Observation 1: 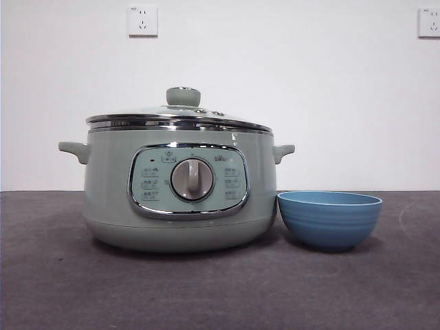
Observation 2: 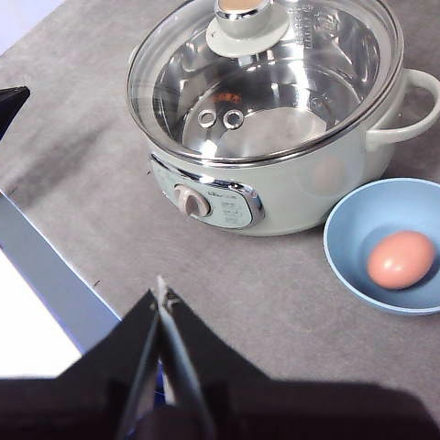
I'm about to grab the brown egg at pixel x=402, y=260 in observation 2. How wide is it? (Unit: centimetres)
About 5.6 centimeters, judging by the image.
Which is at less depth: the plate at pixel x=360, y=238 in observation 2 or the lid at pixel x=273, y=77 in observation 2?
That's the plate.
